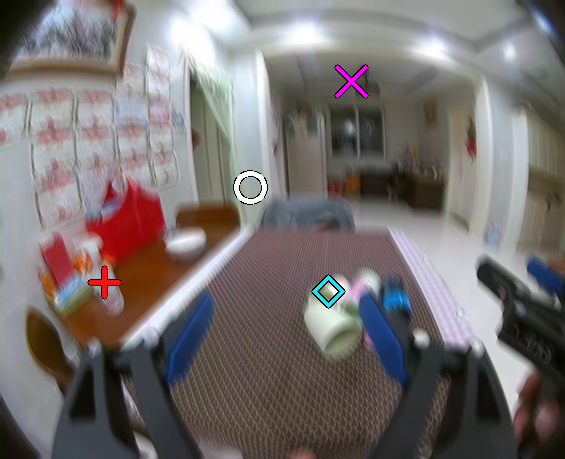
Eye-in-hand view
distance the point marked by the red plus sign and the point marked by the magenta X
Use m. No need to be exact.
5.0

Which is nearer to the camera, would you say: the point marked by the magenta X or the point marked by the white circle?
point marked by the white circle

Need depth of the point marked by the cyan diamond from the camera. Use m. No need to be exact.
0.4

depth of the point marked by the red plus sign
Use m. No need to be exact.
0.4

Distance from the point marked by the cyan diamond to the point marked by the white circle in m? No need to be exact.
2.3

